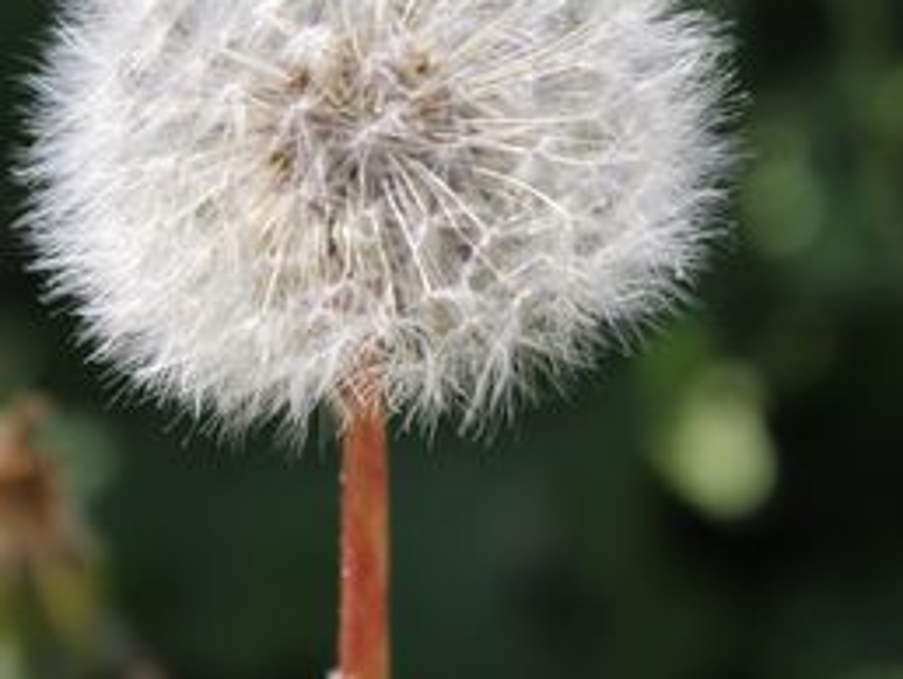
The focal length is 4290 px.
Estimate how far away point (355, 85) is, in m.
0.27
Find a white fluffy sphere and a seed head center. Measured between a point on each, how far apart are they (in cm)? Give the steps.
White fluffy sphere: pixel (376, 131), depth ≈ 26.2 cm
Seed head center: pixel (355, 124), depth ≈ 26.2 cm
Gap in the image plane ≈ 0.1 cm
Depth gap = 26.2 − 26.2 = 0.0 cm
Distance = √(gap in the image plane² + depth gap²) = √(0.1² + 0.0²) = 0.1 cm
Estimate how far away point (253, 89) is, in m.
0.27
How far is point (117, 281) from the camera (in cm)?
26.2
